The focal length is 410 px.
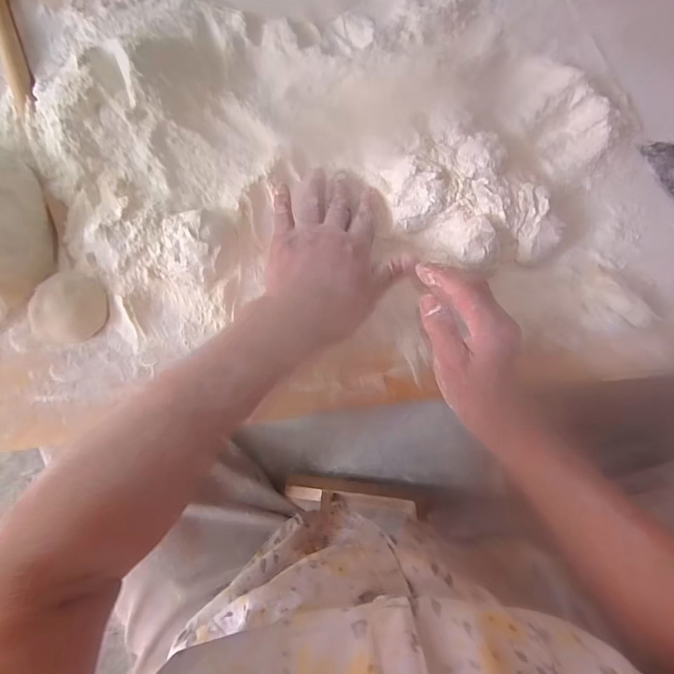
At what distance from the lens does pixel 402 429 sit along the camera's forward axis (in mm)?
834

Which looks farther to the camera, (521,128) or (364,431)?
(364,431)

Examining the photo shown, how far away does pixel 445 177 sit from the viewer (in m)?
0.356

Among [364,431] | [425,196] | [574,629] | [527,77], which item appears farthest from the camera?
[364,431]

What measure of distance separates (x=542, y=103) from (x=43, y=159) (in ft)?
1.553

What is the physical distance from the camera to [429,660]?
214 mm

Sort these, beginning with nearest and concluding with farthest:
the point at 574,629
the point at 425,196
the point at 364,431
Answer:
the point at 574,629
the point at 425,196
the point at 364,431

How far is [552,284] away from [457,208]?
109 millimetres

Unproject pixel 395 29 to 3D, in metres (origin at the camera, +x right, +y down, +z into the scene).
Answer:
(0.062, -0.321, 0.410)

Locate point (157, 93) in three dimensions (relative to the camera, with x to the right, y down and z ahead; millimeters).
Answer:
(-159, -219, 364)

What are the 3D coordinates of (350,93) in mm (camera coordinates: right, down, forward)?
(14, -242, 394)

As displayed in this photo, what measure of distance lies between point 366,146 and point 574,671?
16.17 inches

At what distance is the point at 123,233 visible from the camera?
1.139 feet

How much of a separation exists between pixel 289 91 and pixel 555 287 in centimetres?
32.1

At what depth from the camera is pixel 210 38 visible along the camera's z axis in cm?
40.4

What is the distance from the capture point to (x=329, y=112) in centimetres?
39.7

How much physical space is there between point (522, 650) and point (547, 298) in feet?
0.827

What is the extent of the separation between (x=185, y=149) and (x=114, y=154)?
2.50 inches

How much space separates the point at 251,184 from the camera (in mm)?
376

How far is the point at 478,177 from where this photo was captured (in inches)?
13.93

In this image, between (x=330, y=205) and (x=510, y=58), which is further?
(x=510, y=58)

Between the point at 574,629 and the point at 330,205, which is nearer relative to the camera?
the point at 574,629

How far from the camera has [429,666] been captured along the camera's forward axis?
0.696ft
